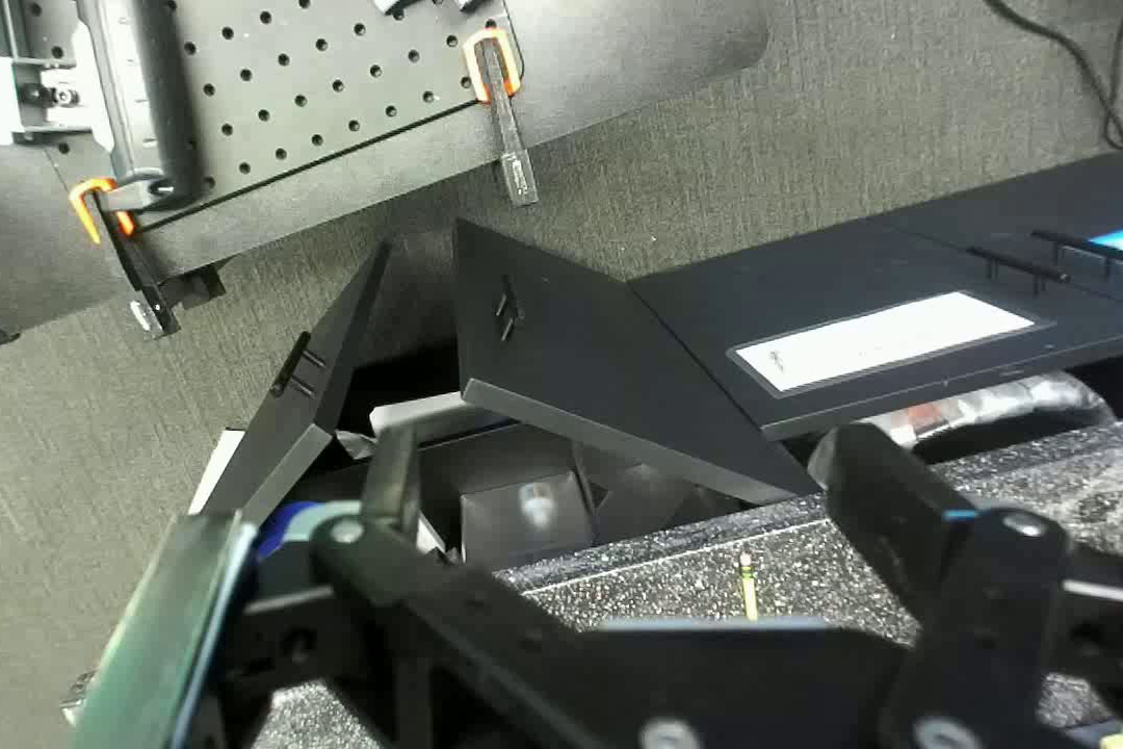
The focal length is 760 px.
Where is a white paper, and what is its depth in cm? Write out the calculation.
Pixel: (877, 338)
Endpoints: (755, 373), (998, 307)
Size in the image = sqrt((998 - 755)^2 + (373 - 307)^2) = 252 px
Real size: about 26.9 cm
Distance = focal length * real size / size in the image = 760 * 26.9 / 252 = 81.1 cm
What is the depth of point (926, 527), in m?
0.13
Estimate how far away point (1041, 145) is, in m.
1.29
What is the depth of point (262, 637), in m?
0.11
